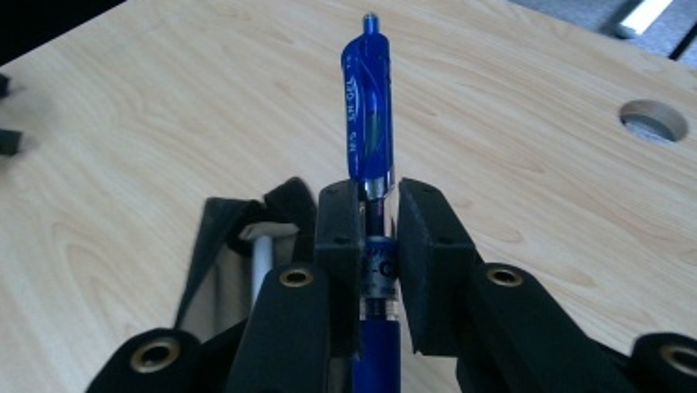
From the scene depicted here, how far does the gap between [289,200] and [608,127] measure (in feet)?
0.893

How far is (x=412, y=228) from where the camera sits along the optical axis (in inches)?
3.46

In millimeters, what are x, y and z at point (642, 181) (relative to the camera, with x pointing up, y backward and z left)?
(11, -304, -217)

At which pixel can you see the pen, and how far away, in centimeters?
[368,105], 10.8 centimeters

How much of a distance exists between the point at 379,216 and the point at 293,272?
0.035 metres

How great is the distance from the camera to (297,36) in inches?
16.92

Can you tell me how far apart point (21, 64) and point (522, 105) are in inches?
20.63

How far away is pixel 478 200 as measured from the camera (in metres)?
0.302

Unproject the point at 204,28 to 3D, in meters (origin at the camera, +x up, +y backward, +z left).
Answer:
(0.188, -0.447, 0.162)

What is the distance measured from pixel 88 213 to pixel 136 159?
0.059 meters

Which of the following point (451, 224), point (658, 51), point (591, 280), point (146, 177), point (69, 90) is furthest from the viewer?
point (658, 51)

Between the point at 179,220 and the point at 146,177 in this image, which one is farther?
the point at 146,177

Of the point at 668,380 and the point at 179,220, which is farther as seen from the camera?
the point at 179,220

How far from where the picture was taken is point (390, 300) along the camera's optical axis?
0.315ft

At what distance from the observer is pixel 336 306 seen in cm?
7.9

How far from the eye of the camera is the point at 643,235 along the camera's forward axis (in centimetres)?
28.0

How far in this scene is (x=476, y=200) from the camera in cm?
30.2

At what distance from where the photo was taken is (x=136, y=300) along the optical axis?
0.271m
